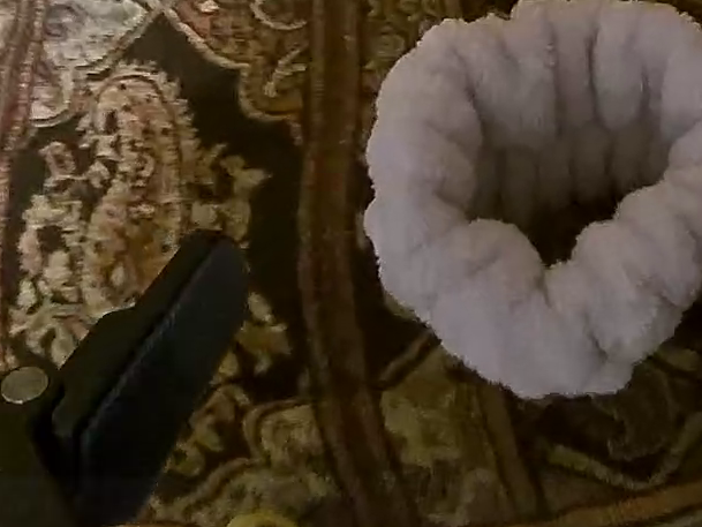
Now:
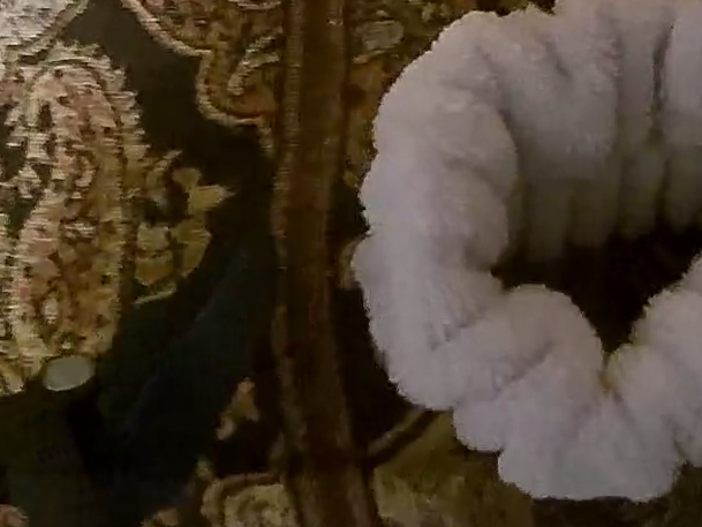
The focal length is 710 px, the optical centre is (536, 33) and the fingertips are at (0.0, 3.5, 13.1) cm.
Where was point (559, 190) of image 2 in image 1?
[523, 159]
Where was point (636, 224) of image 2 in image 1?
[591, 189]
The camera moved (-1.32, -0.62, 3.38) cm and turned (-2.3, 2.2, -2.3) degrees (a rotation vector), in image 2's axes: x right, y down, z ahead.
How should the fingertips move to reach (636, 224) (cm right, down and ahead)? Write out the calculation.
Match in image 1: (591, 189)
Lens distortion: small
With the camera's turn undone = (591, 189) rotated by (2.3, -2.2, 2.3) degrees = (558, 161)
Shift in x = 558 - 636 = -78 px
Pixels from centre = 558 - 536 = 22 px
Depth = (focal length * move right - pixels from centre * move ahead) / shift = (710 * (-1.32) - 22 * 3.38) / (-78) = (-937.2 - 74.36) / (-78) = -1011.56 / (-78) = 13.0 cm
Right of the camera ≈ 1.9 cm
Down from the camera ≈ 3.6 cm
From the fingertips = (right, down, depth) - fingertips = (1.9, 3.6, 13.0) - (0.0, 3.5, 13.1) = (1.9, 0.1, -0.1) cm
If I closed now, would that point be between the fingertips? yes
